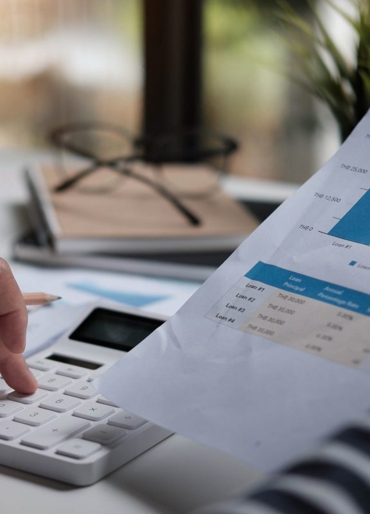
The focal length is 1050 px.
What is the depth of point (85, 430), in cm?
49.7
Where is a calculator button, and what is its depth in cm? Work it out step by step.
Position in the image: (55, 432)
Edges: (24, 444), (87, 421)
Apparent size = sqrt((87 - 24)^2 + (444 - 421)^2) = 67 px
True size: about 3.2 cm
Distance = focal length * true size / apparent size = 1050 * 3.2 / 67 = 50.1 cm
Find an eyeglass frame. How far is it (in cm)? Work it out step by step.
Position in the image: (135, 157)
Edges: (51, 142), (225, 159)
Apparent size = sqrt((225 - 51)^2 + (159 - 142)^2) = 175 px
True size: about 14.9 cm
Distance = focal length * true size / apparent size = 1050 * 14.9 / 175 = 89.4 cm
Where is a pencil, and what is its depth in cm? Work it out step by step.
Position in the image: (38, 298)
Edges: (23, 299), (60, 297)
Apparent size = sqrt((60 - 23)^2 + (299 - 297)^2) = 37 px
True size: about 2.0 cm
Distance = focal length * true size / apparent size = 1050 * 2.0 / 37 = 56.8 cm
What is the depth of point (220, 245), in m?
0.767
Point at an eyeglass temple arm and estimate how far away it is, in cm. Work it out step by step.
Position in the image: (135, 176)
Edges: (63, 181), (199, 220)
Apparent size = sqrt((199 - 63)^2 + (220 - 181)^2) = 141 px
True size: about 11.7 cm
Distance = focal length * true size / apparent size = 1050 * 11.7 / 141 = 87.1 cm
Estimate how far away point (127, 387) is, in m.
0.485
